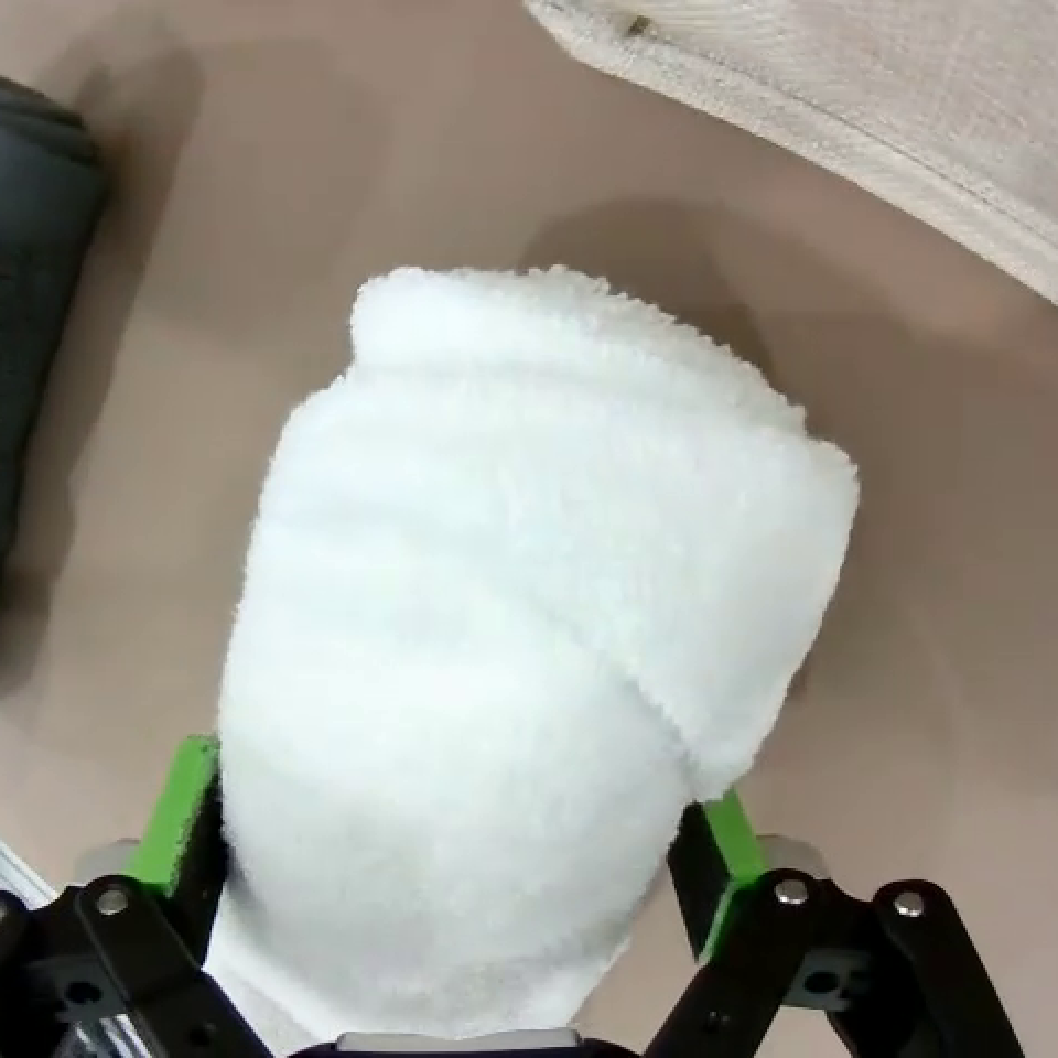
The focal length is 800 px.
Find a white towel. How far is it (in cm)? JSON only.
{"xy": [545, 552], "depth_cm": 10.1}
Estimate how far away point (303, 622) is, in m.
0.108
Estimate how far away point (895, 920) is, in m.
0.090
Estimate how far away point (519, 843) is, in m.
0.104
